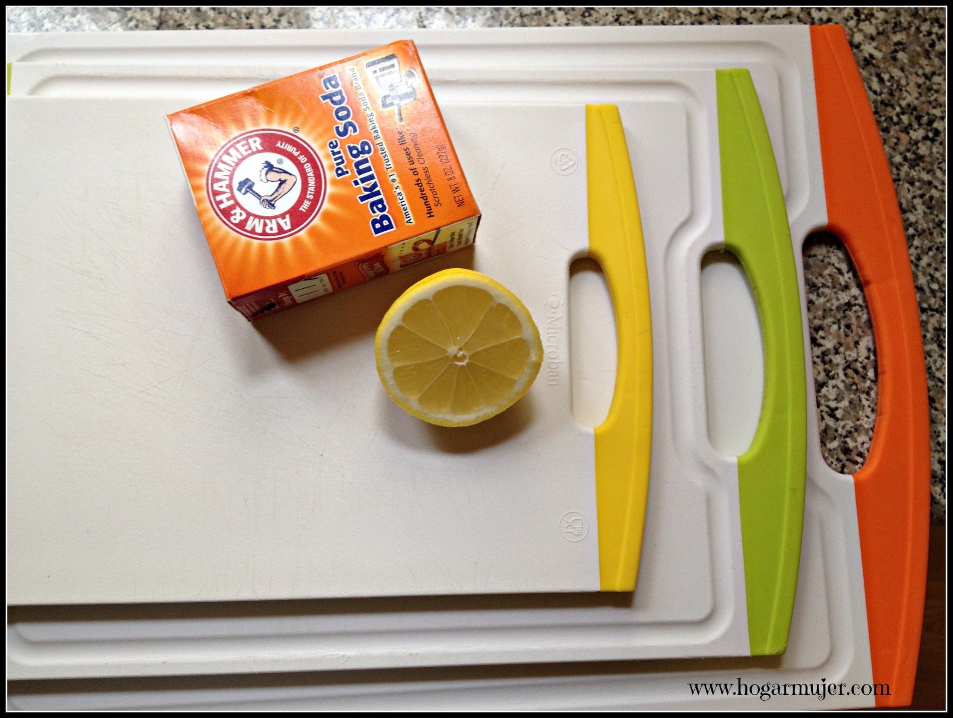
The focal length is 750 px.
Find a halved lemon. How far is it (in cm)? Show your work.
Pixel: (458, 349)
Edges: (378, 358), (538, 339)
Size in the image = sqrt((538 - 378)^2 + (358 - 339)^2) = 161 px
Real size: about 5.7 cm
Depth = focal length * real size / size in the image = 750 * 5.7 / 161 = 26.6 cm
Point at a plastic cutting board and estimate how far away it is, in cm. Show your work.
Pixel: (801, 194)
Edges: (28, 41), (915, 494)
Size in the image = sqrt((915 - 28)^2 + (494 - 41)^2) = 996 px
Real size: about 41.1 cm
Depth = focal length * real size / size in the image = 750 * 41.1 / 996 = 30.9 cm
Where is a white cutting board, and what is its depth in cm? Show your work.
Pixel: (482, 621)
Edges: (415, 694), (502, 34)
Size in the image = sqrt((502 - 415)^2 + (694 - 34)^2) = 666 px
Real size: about 26.0 cm
Depth = focal length * real size / size in the image = 750 * 26.0 / 666 = 29.3 cm
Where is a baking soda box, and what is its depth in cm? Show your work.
Pixel: (324, 180)
Edges: (198, 214), (453, 146)
Size in the image = sqrt((453 - 198)^2 + (214 - 146)^2) = 264 px
Real size: about 9.2 cm
Depth = focal length * real size / size in the image = 750 * 9.2 / 264 = 26.1 cm
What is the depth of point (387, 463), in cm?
28.5
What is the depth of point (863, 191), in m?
0.30
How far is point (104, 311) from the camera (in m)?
0.29
